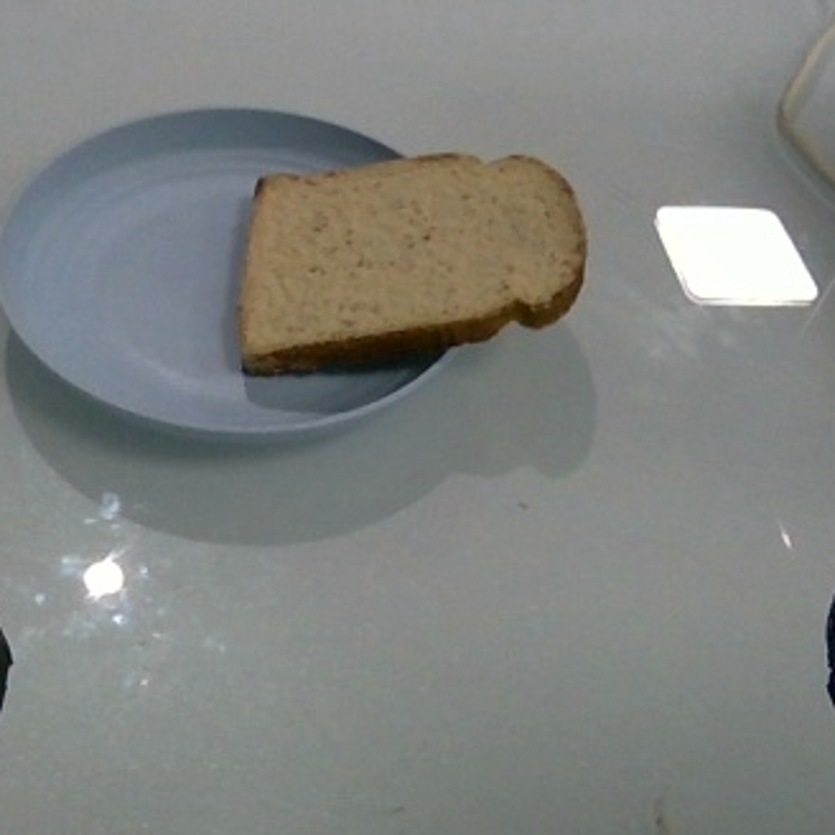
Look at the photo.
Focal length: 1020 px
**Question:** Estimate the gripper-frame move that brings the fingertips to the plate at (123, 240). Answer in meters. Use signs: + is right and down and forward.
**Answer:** (-0.085, 0.104, 0.343)

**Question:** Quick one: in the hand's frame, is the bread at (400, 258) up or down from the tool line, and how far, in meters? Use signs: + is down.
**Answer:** 0.092

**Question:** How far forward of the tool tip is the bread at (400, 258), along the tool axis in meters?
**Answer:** 0.296

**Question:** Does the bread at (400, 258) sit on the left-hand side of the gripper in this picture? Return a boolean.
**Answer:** false

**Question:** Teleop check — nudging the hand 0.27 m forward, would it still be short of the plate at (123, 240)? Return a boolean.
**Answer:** true

